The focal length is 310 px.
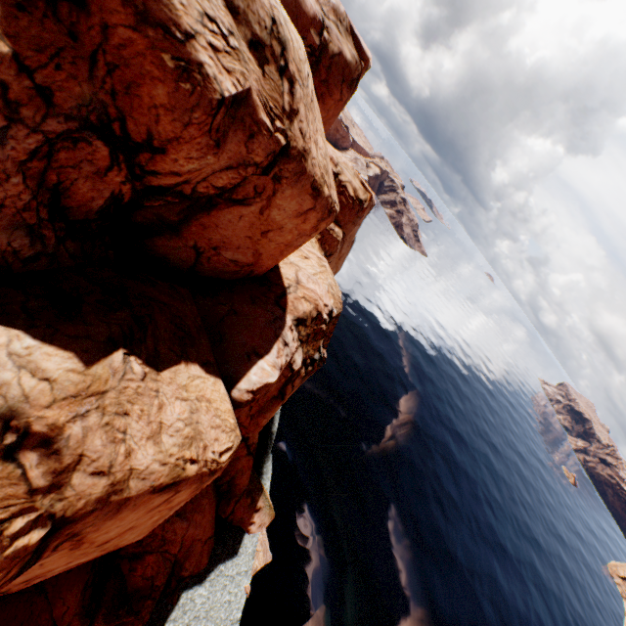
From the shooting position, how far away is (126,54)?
28.6 ft

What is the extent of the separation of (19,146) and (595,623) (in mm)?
114411

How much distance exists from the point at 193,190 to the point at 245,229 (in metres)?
4.71

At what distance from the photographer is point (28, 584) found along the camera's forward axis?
42.8 ft

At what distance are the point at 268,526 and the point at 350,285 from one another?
5054cm

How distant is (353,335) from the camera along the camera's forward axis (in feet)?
193

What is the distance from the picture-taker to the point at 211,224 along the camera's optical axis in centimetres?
1633

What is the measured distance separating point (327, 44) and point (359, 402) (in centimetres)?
4317

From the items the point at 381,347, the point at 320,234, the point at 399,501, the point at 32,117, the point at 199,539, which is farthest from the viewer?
the point at 381,347

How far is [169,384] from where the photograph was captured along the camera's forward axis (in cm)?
1272

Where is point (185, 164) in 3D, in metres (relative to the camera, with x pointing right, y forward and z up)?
(-4.53, 11.11, 5.26)

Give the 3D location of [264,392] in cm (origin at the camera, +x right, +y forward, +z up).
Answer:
(-301, 1944, -495)

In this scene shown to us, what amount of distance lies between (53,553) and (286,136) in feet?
59.6

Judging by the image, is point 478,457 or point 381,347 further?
point 478,457

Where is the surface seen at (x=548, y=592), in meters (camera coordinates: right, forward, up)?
(44.81, 59.62, -53.20)

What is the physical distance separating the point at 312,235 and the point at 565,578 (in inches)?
3807

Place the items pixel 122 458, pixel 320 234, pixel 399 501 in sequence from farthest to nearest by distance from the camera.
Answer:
pixel 399 501
pixel 320 234
pixel 122 458

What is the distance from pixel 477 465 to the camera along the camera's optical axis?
6744cm

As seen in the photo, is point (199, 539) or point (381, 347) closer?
point (199, 539)

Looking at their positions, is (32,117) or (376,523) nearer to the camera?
(32,117)

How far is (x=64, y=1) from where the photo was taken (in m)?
7.98

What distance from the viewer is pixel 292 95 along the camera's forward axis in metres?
14.1

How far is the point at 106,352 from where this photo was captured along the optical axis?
10.3 meters
